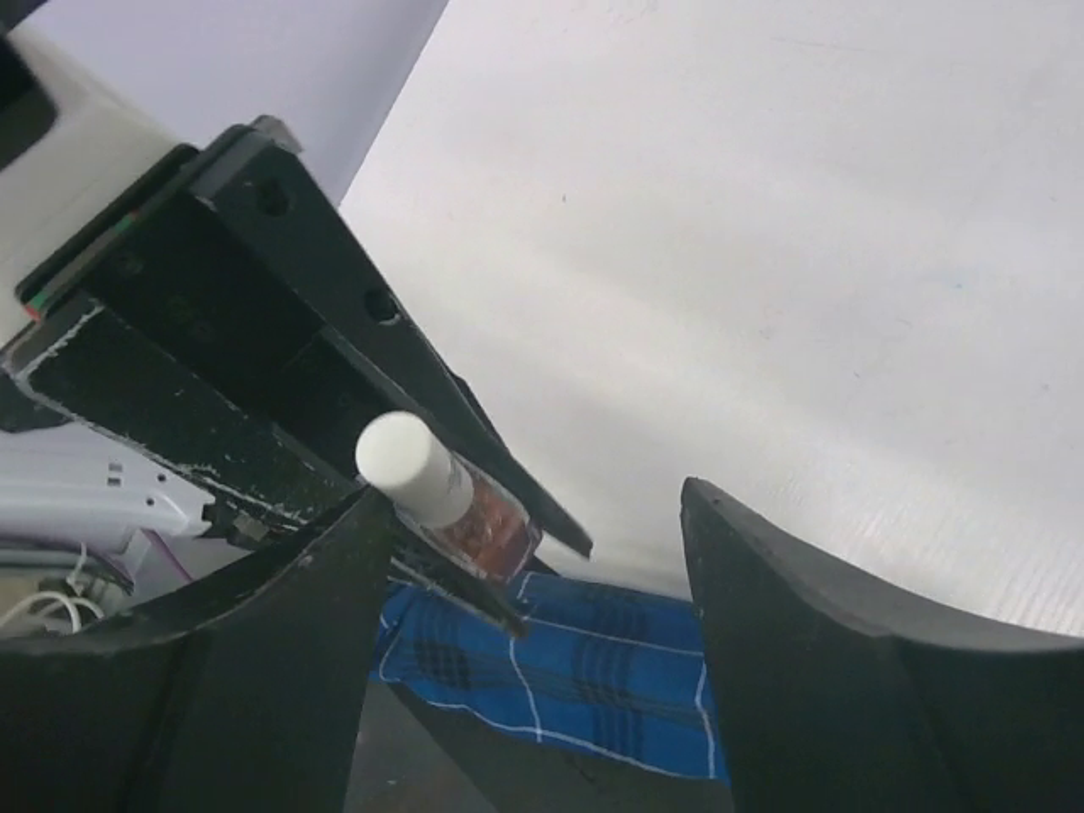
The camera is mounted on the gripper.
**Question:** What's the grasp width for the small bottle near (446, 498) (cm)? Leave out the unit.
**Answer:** 2.1

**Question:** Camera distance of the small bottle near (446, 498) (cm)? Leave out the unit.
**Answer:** 14.4

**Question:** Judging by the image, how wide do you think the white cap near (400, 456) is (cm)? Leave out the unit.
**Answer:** 1.5

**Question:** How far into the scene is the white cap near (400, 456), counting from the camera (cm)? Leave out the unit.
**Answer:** 12.8

